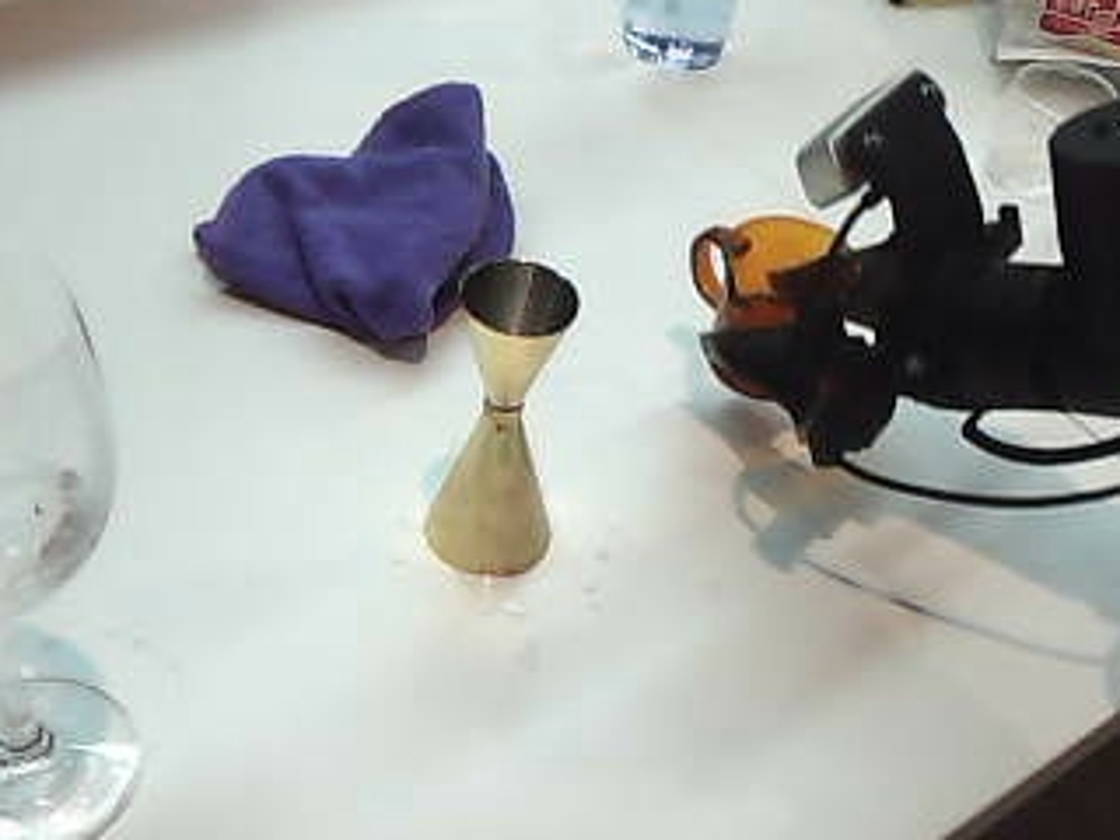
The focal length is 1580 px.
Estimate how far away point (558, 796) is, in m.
0.569
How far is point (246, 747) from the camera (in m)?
0.567
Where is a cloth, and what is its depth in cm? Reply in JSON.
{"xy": [358, 239], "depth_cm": 72.7}
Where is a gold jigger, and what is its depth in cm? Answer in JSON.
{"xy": [484, 526], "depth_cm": 62.9}
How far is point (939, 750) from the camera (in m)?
0.606
